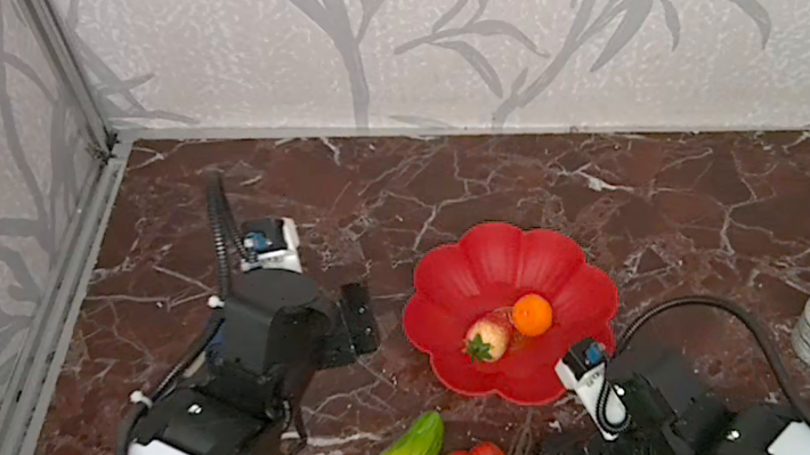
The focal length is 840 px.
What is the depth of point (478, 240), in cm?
107.4
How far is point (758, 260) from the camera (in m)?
1.099
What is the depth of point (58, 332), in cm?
105.4
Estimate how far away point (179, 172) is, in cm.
119.4
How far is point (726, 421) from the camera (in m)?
0.694
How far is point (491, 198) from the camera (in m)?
1.169
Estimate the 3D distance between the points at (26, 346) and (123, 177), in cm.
26.3
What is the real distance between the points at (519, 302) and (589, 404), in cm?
23.0
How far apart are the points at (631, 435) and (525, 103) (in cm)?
60.4
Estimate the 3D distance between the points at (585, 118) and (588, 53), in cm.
12.0
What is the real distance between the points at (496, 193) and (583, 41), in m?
0.242
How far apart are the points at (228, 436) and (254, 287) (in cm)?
10.9
